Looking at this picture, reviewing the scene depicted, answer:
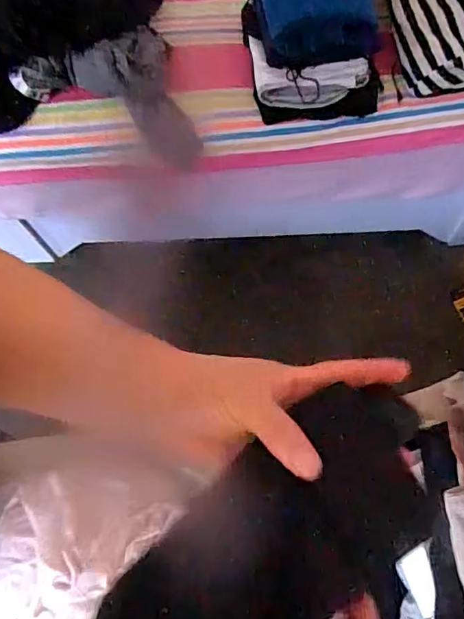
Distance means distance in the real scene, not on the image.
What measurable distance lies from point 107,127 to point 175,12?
0.808 feet

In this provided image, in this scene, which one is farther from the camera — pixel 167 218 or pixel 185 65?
pixel 167 218

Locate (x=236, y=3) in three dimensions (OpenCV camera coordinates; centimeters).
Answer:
(1.1, -52.7, 89.5)

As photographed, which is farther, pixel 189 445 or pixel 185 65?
pixel 185 65

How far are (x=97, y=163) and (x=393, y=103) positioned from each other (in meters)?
0.51

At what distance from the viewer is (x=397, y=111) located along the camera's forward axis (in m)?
0.83

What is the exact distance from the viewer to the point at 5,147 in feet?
2.94

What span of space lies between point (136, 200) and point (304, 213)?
1.116 feet

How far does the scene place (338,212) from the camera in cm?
107.0

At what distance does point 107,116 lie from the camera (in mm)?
884

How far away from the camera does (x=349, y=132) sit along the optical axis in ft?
2.77

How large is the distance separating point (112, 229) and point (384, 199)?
1.857 feet

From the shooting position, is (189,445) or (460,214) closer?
(189,445)

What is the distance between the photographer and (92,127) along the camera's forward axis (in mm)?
887

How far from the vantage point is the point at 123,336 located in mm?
342

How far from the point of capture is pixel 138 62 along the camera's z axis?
851mm

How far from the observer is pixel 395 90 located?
32.40 inches

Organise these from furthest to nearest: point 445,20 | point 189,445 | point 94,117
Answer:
point 94,117
point 445,20
point 189,445

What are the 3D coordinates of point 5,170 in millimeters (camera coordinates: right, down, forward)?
(-368, -231, 912)

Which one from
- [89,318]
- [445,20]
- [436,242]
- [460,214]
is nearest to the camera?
[89,318]

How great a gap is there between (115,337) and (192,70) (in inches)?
27.75

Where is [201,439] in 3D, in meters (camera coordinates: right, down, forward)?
(-0.016, 0.076, 0.306)

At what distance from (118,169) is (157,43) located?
232mm
